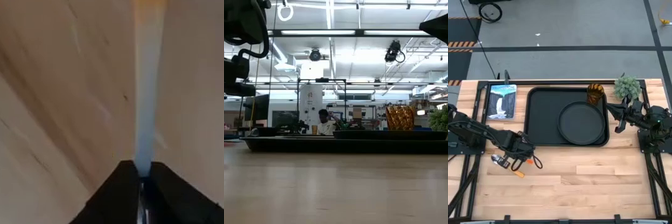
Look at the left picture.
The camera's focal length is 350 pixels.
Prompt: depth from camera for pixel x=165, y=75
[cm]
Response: That's 11.8cm.

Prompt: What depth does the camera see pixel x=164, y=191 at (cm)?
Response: Estimated at 8.4cm.

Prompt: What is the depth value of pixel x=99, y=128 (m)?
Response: Roughly 0.127m.

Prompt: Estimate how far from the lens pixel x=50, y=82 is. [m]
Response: The camera is 0.121m from pixel x=50, y=82.

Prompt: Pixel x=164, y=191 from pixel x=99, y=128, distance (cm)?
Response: ~4.9cm

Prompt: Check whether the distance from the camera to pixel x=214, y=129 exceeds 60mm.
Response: yes

